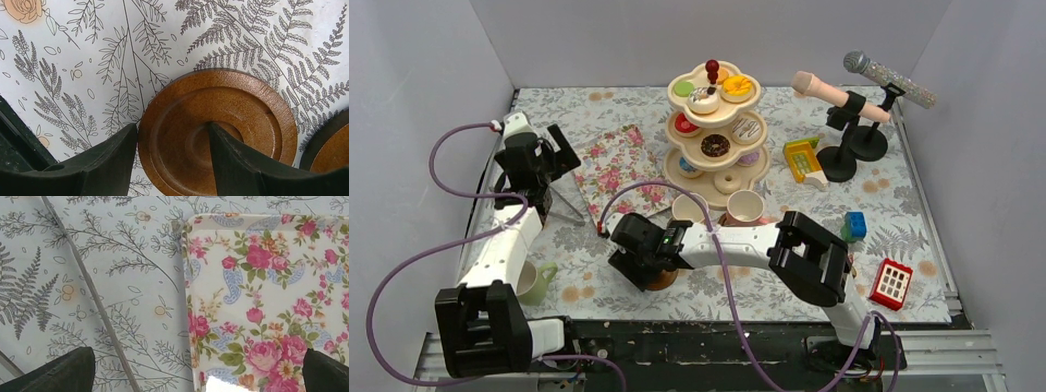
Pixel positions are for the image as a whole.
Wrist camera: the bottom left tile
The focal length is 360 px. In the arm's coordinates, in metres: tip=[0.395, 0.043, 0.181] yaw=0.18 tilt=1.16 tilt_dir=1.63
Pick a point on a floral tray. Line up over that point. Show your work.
Floral tray: at (282, 321)
Going straight down, the gripper lands at: (152, 385)
Error right in the image ≈ 0.117 m
Error up in the image ≈ 0.061 m
Image right, in the arm's axes = (cos(yaw), sin(yaw)) = (cos(0.18), sin(0.18)) = (0.984, 0.179)
Image up, in the arm's axes = (-sin(yaw), cos(yaw)) = (-0.179, 0.984)
Move = error right × image right + error up × image up = 0.117 × (0.984, 0.179) + 0.061 × (-0.179, 0.984) = (0.104, 0.081) m
Goal = tip + move = (0.395, 0.043) + (0.104, 0.081) = (0.499, 0.124) m
Length of the move = √(0.104² + 0.081²) = 0.132 m
Already lined up (within 0.02 m)? 0.132 ≥ 0.02, so no
